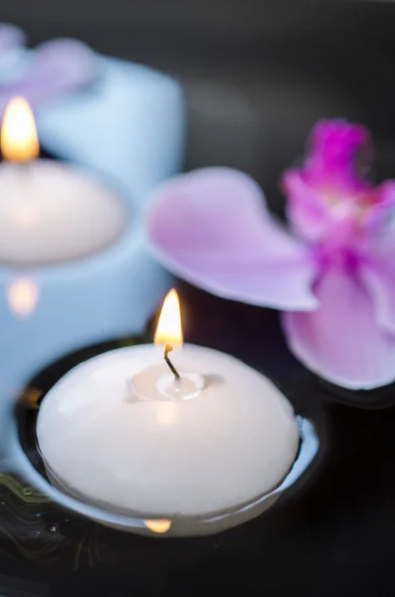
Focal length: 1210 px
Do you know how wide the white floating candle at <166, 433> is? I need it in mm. 41 mm.
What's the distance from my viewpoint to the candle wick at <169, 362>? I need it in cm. 19.3 cm.
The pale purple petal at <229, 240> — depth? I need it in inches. 10.2 in.
